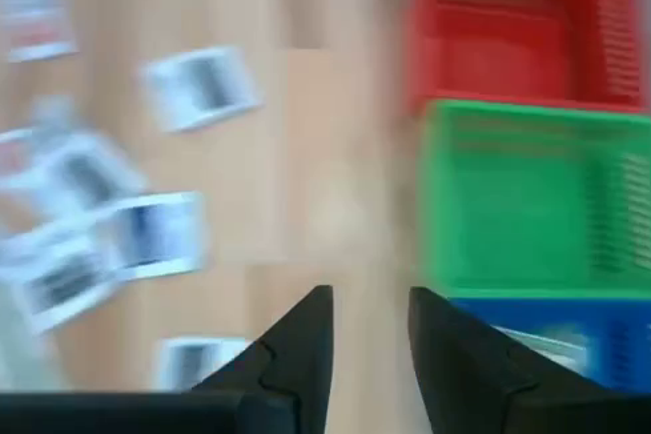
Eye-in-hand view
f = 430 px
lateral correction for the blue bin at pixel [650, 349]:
Right
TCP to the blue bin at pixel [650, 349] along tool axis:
13.1 cm
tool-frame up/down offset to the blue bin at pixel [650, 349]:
Down 10.8 cm
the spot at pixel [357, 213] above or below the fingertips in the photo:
Above
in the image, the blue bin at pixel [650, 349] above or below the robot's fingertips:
Below
